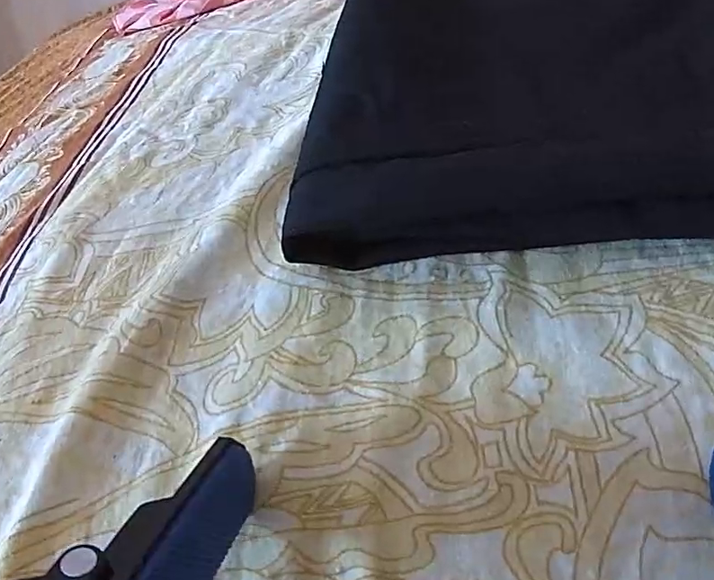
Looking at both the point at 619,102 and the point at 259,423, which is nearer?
the point at 259,423

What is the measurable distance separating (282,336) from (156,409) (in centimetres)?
3.9

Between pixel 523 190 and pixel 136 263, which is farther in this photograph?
pixel 136 263

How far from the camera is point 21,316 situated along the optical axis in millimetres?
170

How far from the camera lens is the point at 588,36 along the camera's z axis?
0.197 metres

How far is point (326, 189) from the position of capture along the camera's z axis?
152 mm

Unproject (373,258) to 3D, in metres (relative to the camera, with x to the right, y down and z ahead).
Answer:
(0.005, -0.009, 0.154)

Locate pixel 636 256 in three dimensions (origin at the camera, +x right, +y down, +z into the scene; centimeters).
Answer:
(7.8, -1.0, 14.2)

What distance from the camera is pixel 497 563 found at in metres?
0.095

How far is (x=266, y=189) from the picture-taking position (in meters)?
0.189

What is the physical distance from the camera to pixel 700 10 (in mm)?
201

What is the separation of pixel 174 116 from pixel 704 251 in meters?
0.237

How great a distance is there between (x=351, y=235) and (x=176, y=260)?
6.3cm

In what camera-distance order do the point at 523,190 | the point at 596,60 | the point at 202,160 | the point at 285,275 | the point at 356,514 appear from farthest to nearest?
the point at 202,160 > the point at 596,60 > the point at 285,275 > the point at 523,190 > the point at 356,514

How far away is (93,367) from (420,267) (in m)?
0.099

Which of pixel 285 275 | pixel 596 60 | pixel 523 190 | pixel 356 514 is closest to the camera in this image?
pixel 356 514

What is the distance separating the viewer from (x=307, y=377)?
0.134 meters

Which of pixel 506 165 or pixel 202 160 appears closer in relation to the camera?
pixel 506 165

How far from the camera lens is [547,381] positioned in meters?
0.121

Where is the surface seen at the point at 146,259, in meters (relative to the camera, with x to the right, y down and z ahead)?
(-0.072, -0.010, 0.179)

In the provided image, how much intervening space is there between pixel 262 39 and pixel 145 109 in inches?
3.20

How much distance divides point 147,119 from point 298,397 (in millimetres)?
193

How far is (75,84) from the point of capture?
1.110 feet
